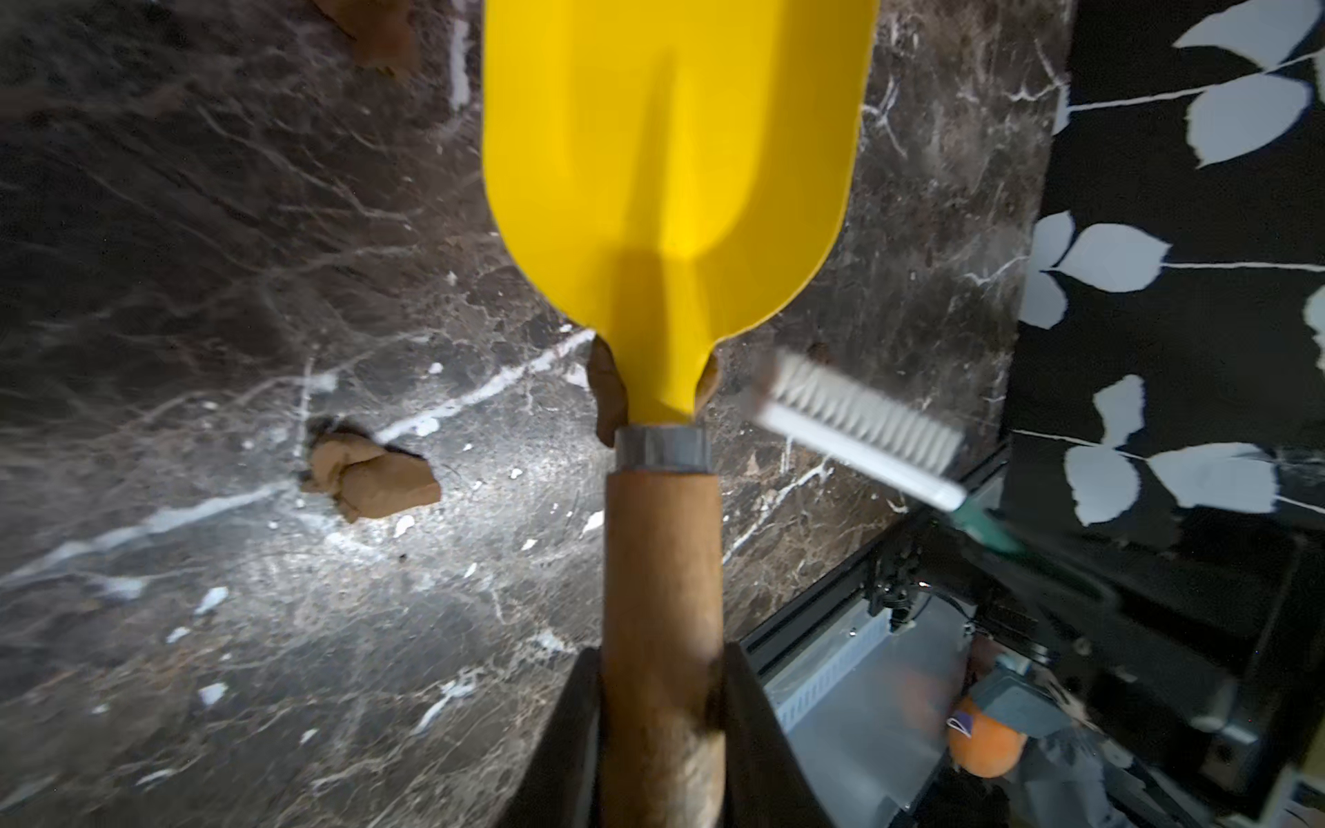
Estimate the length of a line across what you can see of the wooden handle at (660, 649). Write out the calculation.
Physical size ≈ 2.0 cm
Edge pixels: (602, 649), (722, 649)
Size in pixels = 722 - 602 = 120 px
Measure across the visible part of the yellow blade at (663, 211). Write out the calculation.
Physical size ≈ 6.4 cm
Edge pixels: (493, 211), (843, 211)
Size in pixels = 843 - 493 = 350 px
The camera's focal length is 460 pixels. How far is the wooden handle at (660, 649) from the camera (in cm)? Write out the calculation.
Distance = focal length · physical size / size in pixels = 460 · 2.0 / 120 = 7.7 cm
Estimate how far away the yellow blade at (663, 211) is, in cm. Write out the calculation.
Distance = focal length · physical size / size in pixels = 460 · 6.4 / 350 = 8.4 cm
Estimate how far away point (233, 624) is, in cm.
14.8
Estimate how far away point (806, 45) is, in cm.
8.5
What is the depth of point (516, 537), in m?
0.20
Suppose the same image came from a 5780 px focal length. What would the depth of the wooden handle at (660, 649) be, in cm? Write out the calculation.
Distance = focal length · physical size / size in pixels = 5780 · 2.0 / 120 = 96.3 cm
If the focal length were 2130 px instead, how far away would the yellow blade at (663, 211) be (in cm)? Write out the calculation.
Distance = focal length · physical size / size in pixels = 2130 · 6.4 / 350 = 38.9 cm
